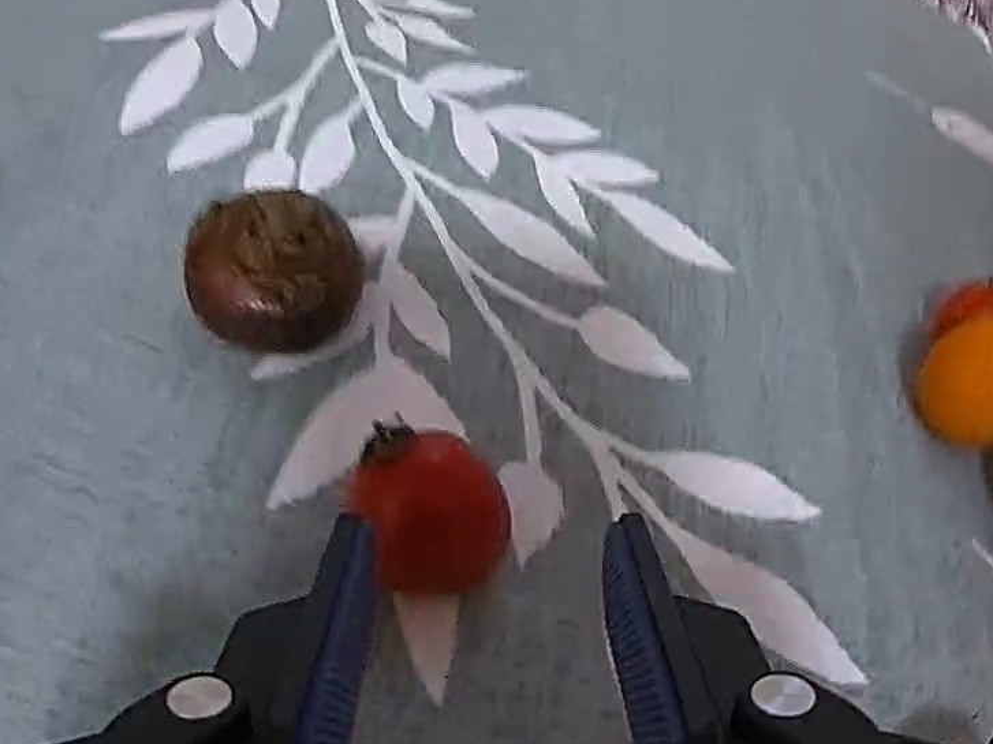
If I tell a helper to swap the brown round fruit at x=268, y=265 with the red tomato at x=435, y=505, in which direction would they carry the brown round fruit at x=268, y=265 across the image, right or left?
Right.
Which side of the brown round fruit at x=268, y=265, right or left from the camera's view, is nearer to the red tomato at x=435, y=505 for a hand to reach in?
Right.
